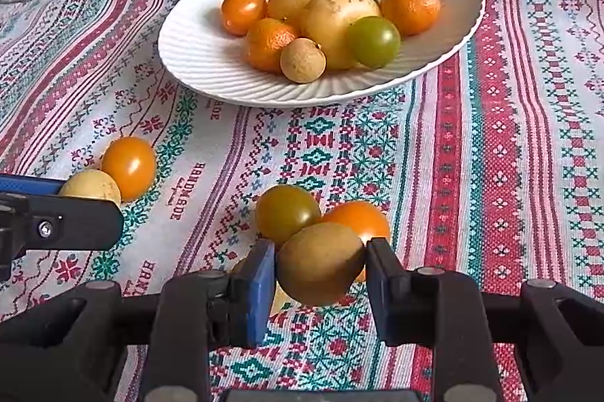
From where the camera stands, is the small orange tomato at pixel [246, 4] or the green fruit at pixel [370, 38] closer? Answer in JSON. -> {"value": "green fruit"}
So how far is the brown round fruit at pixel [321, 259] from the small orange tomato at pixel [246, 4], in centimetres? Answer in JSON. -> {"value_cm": 24.1}
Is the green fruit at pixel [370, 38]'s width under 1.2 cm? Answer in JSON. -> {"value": false}
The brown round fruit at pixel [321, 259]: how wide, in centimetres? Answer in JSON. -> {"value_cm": 2.2}
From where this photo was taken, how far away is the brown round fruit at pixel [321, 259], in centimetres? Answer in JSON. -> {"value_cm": 13.6}
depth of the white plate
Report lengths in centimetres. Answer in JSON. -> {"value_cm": 32.4}
